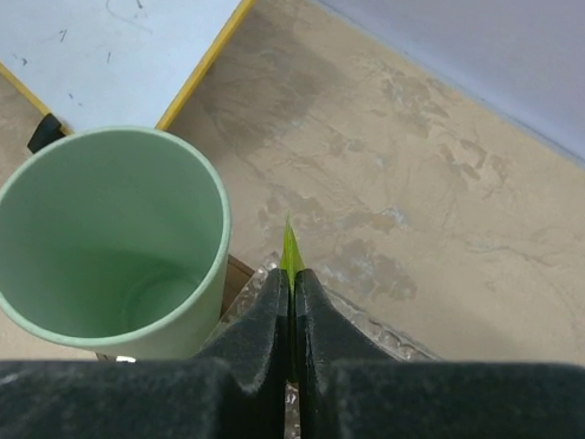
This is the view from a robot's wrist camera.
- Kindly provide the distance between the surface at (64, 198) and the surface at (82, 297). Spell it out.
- Two inches
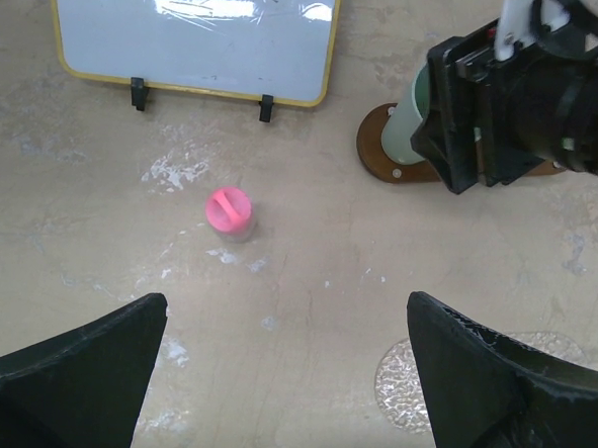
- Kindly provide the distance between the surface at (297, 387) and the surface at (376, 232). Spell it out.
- Eight inches
